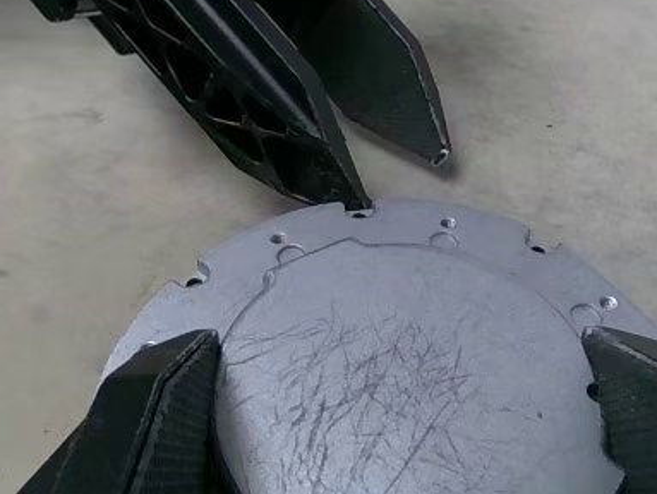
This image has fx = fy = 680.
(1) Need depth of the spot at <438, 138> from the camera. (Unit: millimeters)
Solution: About 161 millimeters.
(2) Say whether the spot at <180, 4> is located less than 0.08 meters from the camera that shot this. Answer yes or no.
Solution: No.
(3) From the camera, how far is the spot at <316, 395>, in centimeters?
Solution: About 9.4 centimeters.
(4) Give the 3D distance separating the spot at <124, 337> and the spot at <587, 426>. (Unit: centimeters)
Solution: About 6.9 centimeters.
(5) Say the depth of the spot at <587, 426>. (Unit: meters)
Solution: About 0.090 meters.
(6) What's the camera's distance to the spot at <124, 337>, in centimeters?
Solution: About 10.6 centimeters.
